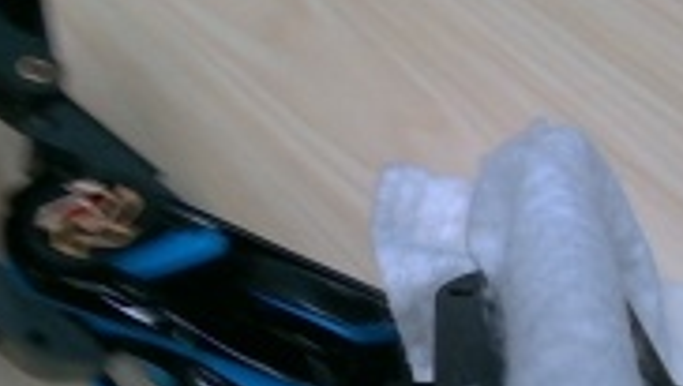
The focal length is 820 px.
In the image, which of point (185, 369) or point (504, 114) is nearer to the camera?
point (185, 369)

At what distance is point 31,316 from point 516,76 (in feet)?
0.543

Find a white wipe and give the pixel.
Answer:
(564, 372)

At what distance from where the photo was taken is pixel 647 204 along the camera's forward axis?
21.7cm

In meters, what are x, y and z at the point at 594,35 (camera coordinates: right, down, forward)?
(0.083, -0.052, 0.266)

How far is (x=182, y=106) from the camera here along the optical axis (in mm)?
266

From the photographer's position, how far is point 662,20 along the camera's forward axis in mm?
267

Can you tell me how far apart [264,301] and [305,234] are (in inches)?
3.55

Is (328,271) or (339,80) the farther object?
(339,80)

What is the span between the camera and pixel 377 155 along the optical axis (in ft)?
0.792

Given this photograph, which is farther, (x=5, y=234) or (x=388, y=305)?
(x=5, y=234)

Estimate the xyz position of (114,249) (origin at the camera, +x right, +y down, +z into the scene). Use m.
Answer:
(-0.037, 0.010, 0.142)

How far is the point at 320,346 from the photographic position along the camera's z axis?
0.120 meters

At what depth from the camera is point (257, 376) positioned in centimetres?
13.3

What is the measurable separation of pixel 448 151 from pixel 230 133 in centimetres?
6.6

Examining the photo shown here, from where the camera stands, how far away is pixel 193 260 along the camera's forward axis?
13.9 cm

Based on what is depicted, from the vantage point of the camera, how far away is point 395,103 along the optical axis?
255 millimetres

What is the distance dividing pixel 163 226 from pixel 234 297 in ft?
0.062
